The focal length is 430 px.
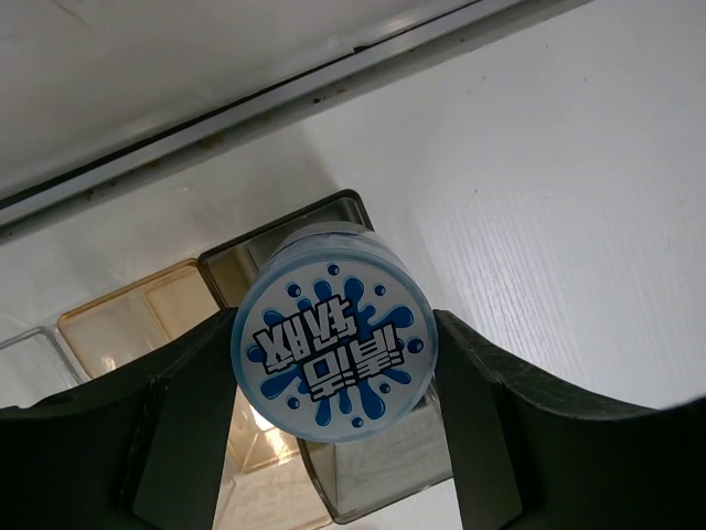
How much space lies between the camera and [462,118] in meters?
0.250

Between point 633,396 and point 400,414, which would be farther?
point 633,396

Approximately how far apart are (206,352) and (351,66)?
0.661ft

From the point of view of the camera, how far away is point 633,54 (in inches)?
9.51

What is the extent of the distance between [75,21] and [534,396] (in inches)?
11.48

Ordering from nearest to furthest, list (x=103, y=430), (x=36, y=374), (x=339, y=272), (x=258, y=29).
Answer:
1. (x=103, y=430)
2. (x=339, y=272)
3. (x=258, y=29)
4. (x=36, y=374)

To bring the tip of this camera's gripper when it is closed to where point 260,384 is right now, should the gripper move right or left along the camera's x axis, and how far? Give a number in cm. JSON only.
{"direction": "left", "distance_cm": 2.3}

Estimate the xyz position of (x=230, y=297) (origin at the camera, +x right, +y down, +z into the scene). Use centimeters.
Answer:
(-6.0, 1.3, 20.6)

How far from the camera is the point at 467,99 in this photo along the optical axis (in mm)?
247

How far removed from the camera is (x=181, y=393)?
0.092 meters

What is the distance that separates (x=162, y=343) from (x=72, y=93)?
15.8 cm

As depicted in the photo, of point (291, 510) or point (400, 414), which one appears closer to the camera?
point (400, 414)

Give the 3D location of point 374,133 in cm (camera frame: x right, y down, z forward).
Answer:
(1.1, -8.1, 25.2)

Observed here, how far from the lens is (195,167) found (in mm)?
257

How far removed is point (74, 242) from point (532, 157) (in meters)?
0.285

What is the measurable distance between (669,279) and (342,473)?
234mm

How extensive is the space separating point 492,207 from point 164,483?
9.01 inches

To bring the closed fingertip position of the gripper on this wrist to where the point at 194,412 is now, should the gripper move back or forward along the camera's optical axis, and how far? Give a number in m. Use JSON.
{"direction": "back", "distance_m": 0.051}

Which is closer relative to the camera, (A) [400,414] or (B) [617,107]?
(A) [400,414]

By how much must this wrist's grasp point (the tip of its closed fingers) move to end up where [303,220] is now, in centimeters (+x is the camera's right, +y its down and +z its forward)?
(-1.8, -3.9, 4.6)

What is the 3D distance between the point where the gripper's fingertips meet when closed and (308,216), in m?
0.063

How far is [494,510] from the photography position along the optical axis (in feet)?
0.273

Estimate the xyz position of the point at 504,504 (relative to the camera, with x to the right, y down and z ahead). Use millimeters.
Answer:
(27, 42, 77)

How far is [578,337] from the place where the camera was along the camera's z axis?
0.280 m

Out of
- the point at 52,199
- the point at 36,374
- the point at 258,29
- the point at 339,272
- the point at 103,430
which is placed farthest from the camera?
the point at 36,374

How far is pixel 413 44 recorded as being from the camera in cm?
24.3

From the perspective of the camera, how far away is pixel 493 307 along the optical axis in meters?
0.276
